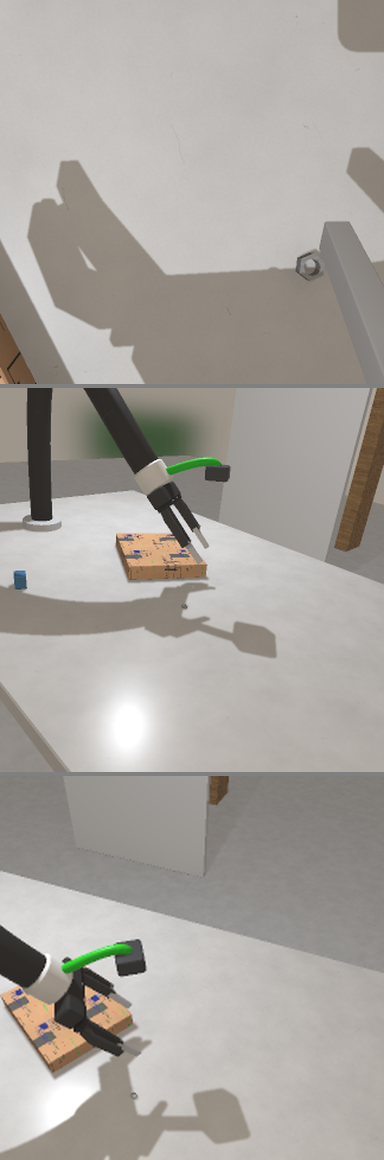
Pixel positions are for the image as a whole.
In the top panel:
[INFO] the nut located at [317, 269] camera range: 207 millimetres
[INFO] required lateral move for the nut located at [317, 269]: right
